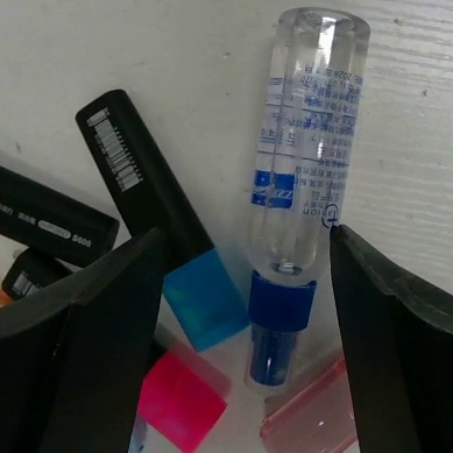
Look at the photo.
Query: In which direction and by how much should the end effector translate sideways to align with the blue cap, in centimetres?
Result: Right: 1.1 centimeters
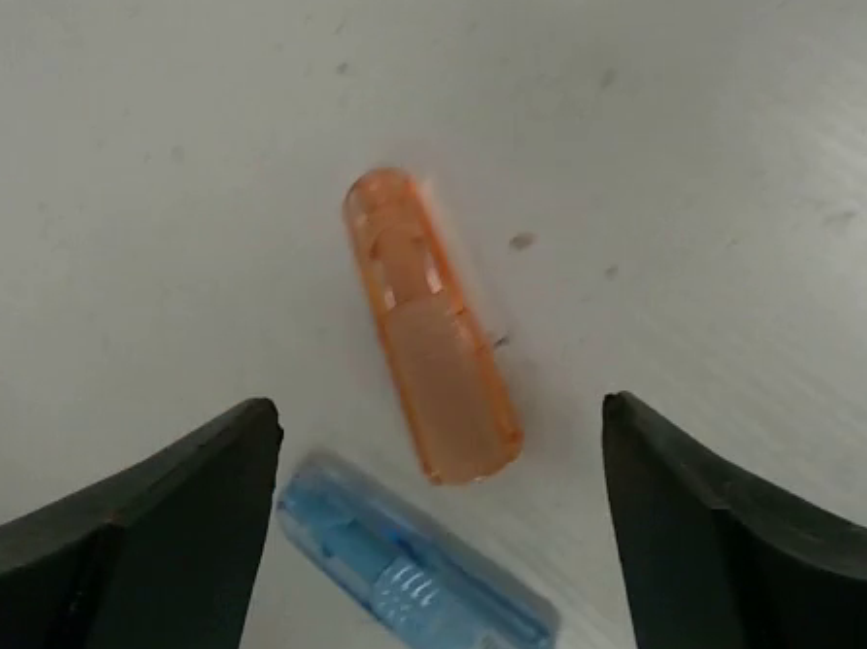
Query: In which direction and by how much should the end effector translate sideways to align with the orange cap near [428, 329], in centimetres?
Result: Left: 0.4 centimeters
